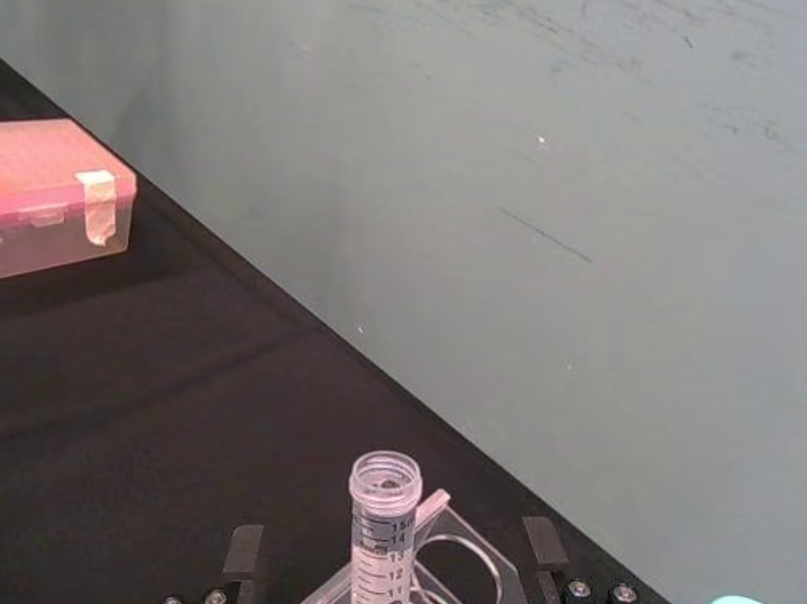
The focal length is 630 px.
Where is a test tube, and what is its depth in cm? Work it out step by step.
Pixel: (382, 551)
Edge pixels: (350, 559), (413, 559)
Span in pixels = 413 - 350 = 63 px
Real span ≈ 1.7 cm
Distance from the camera = focal length * real span / span in pixels = 630 * 1.7 / 63 = 17.0 cm
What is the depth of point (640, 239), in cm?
62.0
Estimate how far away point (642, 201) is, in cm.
60.8
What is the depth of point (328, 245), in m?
0.904
